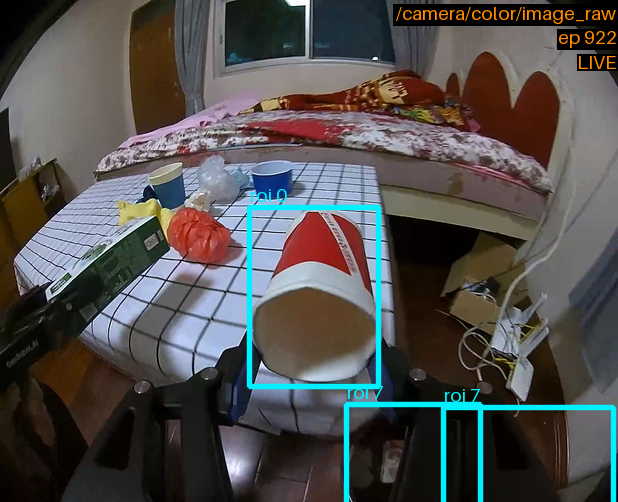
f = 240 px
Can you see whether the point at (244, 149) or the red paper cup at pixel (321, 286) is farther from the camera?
The point at (244, 149)
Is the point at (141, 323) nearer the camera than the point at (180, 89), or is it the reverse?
The point at (141, 323)
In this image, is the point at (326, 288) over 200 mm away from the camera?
Nope
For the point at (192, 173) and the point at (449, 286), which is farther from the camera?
The point at (449, 286)
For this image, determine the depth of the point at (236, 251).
292 mm
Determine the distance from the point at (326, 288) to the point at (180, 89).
2625 mm
